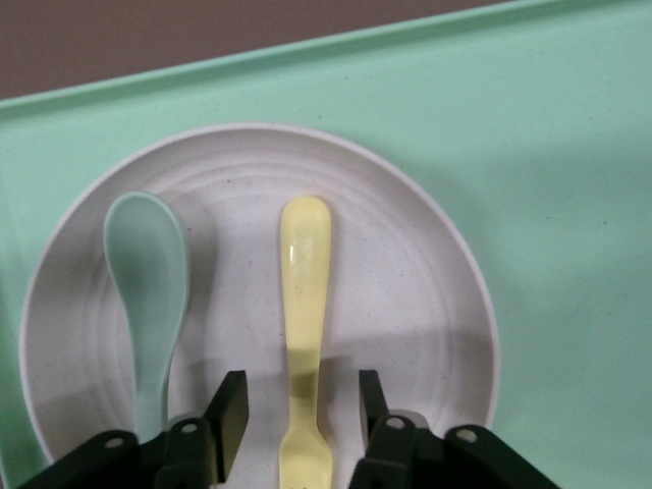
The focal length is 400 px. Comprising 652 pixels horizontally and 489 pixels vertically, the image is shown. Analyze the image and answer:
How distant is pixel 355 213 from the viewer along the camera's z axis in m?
0.177

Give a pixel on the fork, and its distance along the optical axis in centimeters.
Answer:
(304,337), 17.4 centimeters

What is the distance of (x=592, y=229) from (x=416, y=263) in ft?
0.264

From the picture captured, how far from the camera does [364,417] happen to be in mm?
140

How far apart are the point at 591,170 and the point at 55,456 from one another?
0.269 m

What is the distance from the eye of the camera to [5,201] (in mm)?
188

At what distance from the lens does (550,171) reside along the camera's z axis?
0.173 meters

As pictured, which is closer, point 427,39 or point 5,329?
point 427,39

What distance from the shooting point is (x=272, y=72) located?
17.5 cm

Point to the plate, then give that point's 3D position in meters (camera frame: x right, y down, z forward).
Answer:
(428, 295), at (0.045, 0.022, 0.178)

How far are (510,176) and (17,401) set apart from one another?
0.849 feet

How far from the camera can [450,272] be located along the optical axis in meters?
0.171

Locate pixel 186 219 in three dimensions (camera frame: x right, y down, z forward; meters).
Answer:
(-0.065, -0.012, 0.181)

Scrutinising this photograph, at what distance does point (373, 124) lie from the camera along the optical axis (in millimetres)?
175

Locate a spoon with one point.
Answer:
(151, 295)

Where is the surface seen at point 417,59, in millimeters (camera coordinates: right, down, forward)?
(39, -82, 172)

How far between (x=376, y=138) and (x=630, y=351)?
15.2 cm

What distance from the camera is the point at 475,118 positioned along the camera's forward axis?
17.3cm
